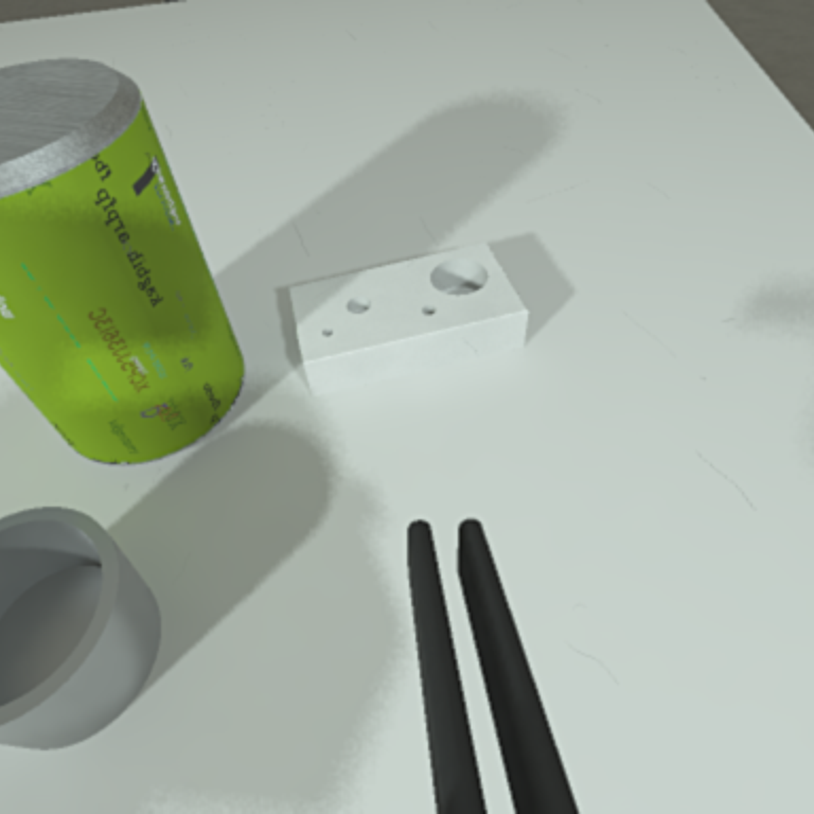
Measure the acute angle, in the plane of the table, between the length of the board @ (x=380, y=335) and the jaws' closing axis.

~11 deg.

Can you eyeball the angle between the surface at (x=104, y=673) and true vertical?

~4 deg.

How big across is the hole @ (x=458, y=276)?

~0.9 inches.

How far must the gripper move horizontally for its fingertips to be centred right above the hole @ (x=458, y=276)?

~5.8 inches.

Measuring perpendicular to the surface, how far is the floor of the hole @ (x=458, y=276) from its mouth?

~0.6 inches.

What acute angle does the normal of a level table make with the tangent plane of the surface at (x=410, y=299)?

~89 deg.

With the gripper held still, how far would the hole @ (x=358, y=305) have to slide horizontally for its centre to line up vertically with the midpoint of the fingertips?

~5.3 inches.

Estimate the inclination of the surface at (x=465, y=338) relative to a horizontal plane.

~89 deg.

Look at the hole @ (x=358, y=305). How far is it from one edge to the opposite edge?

~0.4 inches.

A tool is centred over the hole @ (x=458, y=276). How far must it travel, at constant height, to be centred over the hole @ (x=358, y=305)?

~1.6 inches.

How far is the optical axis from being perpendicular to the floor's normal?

~51 deg.

